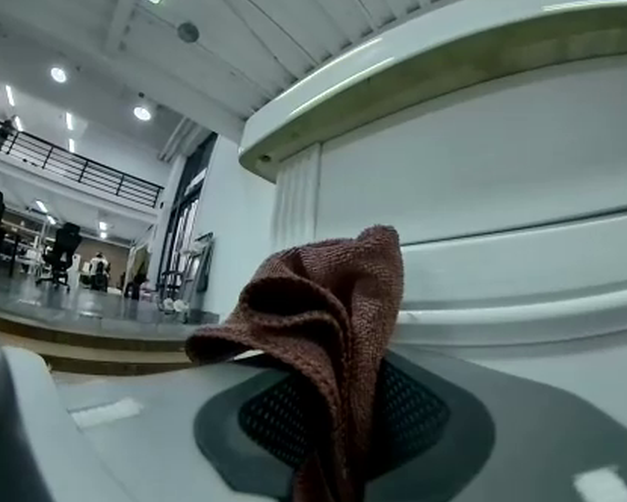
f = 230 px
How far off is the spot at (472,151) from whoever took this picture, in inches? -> Roughly 3.7 inches
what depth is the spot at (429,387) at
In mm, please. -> Roughly 61 millimeters
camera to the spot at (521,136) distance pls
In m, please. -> Roughly 0.075 meters
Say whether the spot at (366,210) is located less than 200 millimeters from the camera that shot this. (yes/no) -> Yes
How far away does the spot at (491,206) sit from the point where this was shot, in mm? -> Roughly 84 millimeters
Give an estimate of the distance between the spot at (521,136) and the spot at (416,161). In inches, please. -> Roughly 2.3 inches
